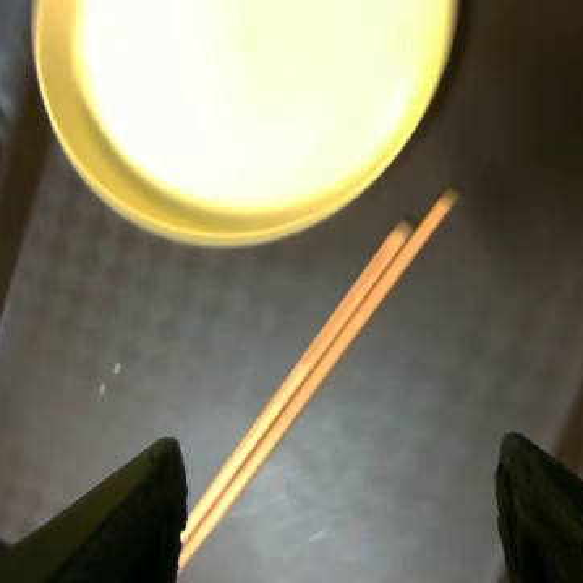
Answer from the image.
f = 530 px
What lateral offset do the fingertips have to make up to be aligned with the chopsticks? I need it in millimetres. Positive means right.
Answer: -5
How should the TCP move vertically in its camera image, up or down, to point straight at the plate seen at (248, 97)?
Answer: up
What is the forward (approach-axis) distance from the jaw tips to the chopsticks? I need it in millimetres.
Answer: 134
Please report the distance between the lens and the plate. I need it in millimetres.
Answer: 241
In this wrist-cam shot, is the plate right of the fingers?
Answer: nope
